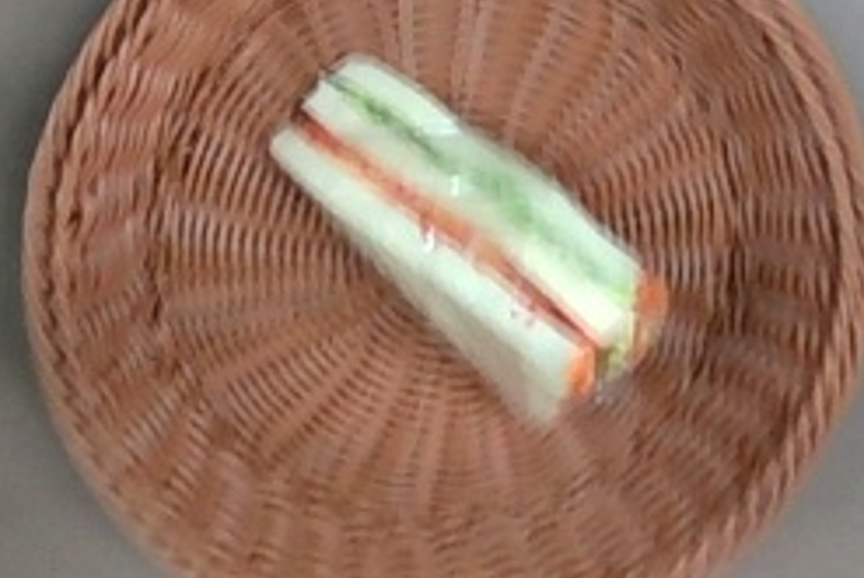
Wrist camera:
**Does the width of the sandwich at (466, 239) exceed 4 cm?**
Yes.

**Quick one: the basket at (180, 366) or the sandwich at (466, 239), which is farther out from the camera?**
The basket.

